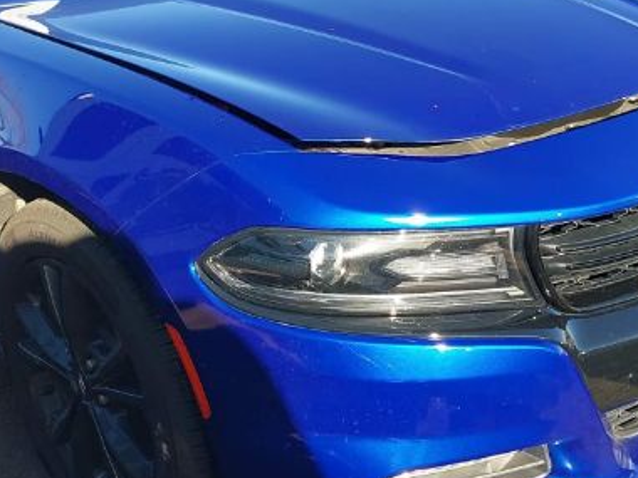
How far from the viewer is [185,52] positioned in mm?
2086

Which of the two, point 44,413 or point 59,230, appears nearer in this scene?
point 59,230

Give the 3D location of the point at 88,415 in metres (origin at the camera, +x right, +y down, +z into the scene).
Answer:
(-0.51, 0.39, 2.40)

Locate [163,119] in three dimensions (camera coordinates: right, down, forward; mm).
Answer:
(-273, -210, 1906)

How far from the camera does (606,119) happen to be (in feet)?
6.17

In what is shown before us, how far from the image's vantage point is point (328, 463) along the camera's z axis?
1.82 m

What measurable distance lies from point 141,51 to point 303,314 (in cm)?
66

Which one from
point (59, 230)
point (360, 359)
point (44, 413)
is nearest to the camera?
point (360, 359)

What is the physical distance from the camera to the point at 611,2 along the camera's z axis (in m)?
2.26

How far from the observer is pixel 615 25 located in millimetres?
2141

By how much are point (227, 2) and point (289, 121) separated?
601 mm

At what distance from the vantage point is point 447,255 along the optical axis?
178 centimetres

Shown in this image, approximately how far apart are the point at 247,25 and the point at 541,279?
802mm

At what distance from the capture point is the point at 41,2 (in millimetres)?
2447

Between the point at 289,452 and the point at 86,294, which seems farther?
the point at 86,294

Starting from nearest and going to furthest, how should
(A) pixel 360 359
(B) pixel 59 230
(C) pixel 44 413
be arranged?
(A) pixel 360 359 → (B) pixel 59 230 → (C) pixel 44 413

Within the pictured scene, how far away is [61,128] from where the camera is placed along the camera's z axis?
2065 millimetres

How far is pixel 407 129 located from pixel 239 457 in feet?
2.11

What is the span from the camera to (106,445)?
2339 millimetres

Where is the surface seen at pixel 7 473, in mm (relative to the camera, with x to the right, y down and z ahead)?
(-775, 585, 2706)

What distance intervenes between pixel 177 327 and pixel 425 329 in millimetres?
446

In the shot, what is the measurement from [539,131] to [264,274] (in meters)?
0.51

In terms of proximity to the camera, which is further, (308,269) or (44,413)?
(44,413)
